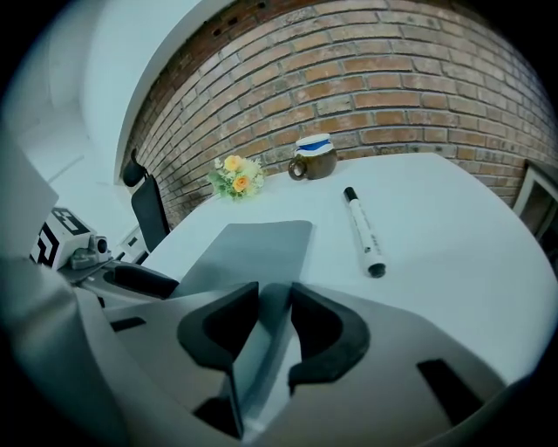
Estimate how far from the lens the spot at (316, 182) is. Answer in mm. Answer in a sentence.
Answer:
The distance between the lens and the spot at (316, 182) is 279 mm.
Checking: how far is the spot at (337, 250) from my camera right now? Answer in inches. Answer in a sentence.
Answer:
The spot at (337, 250) is at a depth of 5.3 in.
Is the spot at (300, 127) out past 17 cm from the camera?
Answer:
Yes.
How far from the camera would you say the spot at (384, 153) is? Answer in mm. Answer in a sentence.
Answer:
The spot at (384, 153) lies at roughly 355 mm from the camera.
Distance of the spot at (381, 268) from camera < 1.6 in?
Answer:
No.
